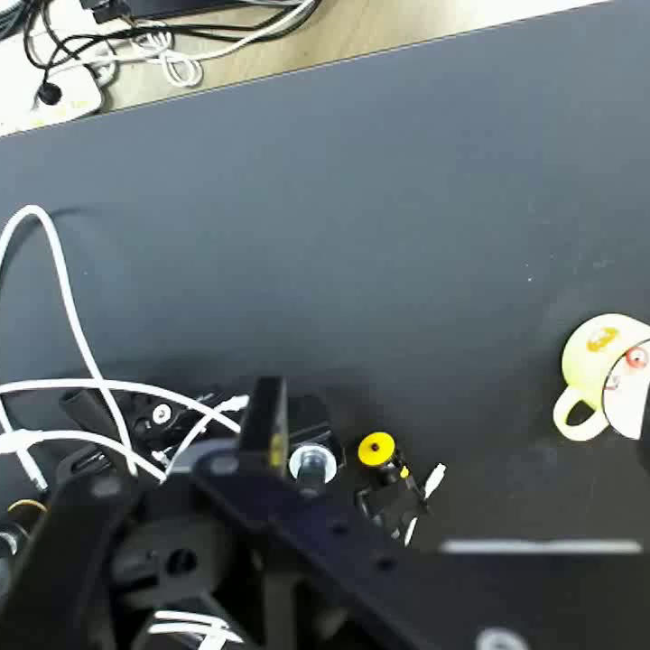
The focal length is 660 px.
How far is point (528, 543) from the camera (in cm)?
68.9
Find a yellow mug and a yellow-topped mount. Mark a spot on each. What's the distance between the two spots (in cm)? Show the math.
Yellow mug: pixel (618, 355), depth ≈ 56.2 cm
Yellow-topped mount: pixel (378, 445), depth ≈ 58.2 cm
Gap across the image ≈ 21.8 cm
Depth gap = 58.2 - 56.2 = 2.0 cm
Straight-line distance = √(gap across the image² + depth gap²) = √(21.8² + 2.0²) = 21.9 cm
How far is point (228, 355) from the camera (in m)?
0.573
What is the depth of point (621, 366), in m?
0.550
